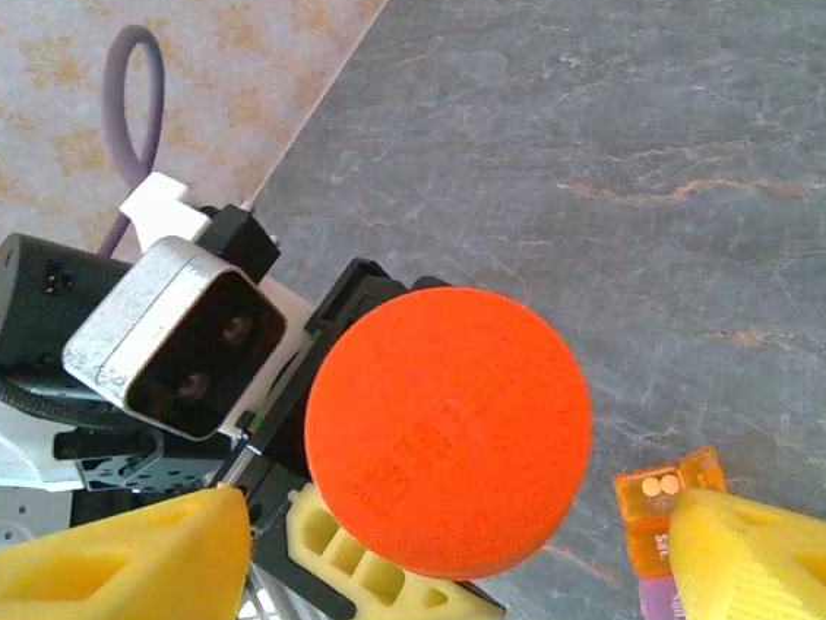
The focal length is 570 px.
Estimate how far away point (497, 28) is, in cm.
55.1
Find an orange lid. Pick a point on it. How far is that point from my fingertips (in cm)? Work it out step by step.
Where the fingertips would meet: at (459, 515), depth ≈ 9.3 cm
Orange lid: at (449, 411), depth ≈ 9.6 cm
Ahead = object depth − fingertip depth = 9.6 − 9.3 = 0.3 cm
Right of the fingertips ≈ -0.2 cm
Down from the fingertips ≈ -1.7 cm
Straight-line distance = √(ahead² + right² + down²) = √(0.3² + (-0.2)² + (-1.7)²) = 1.7 cm
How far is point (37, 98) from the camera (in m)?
0.58
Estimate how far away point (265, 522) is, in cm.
16.4
